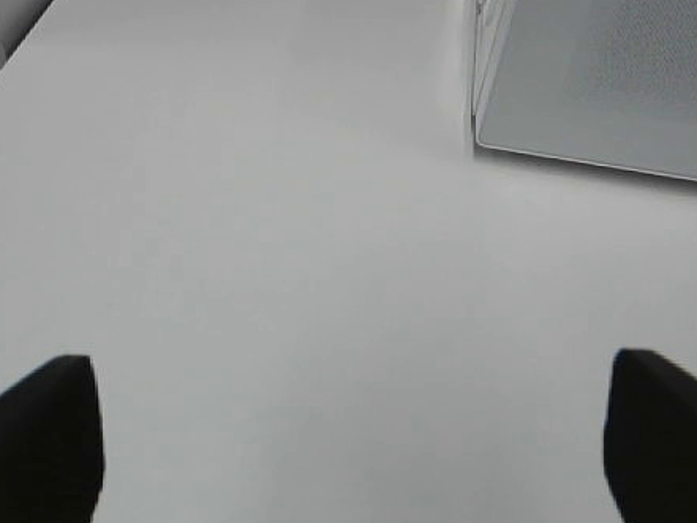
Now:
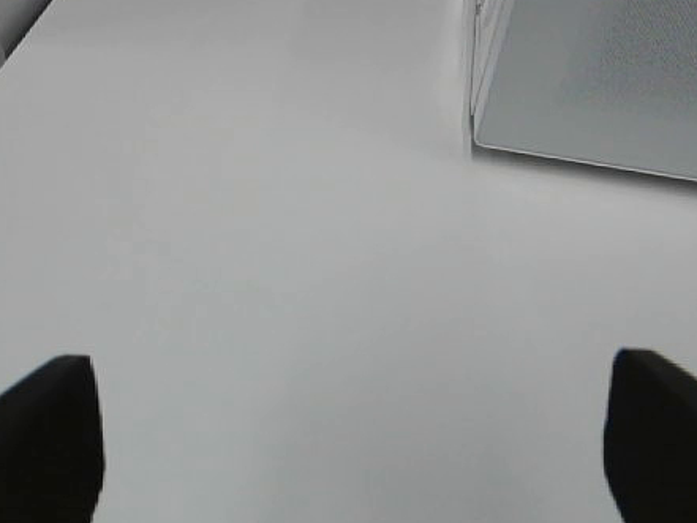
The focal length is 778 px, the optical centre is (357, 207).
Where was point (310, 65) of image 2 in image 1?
[311, 65]
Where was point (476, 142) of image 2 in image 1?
[478, 143]
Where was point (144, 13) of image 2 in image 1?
[145, 13]
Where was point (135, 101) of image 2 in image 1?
[136, 101]
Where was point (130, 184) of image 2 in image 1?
[131, 184]
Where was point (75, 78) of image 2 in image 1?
[75, 78]
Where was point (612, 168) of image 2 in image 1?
[614, 168]
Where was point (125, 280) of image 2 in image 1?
[126, 280]
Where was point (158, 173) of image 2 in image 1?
[159, 173]
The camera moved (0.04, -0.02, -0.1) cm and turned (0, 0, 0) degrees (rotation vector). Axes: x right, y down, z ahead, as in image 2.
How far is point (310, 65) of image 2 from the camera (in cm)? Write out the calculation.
Same point in image 1: (311, 65)
Lens distortion: small
With the camera's turn undone = (311, 65) rotated by (0, 0, 0) degrees = (311, 65)
Disparity in x = 311 - 310 = 1 px, too small to triangulate
Depth by eye ≈ 59.5 cm
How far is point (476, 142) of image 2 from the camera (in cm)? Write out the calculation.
Same point in image 1: (478, 143)
Lens distortion: small
With the camera's turn undone = (478, 143) rotated by (0, 0, 0) degrees = (478, 143)
Disparity in x = 478 - 476 = 2 px, too small to triangulate
Depth by eye ≈ 52.4 cm
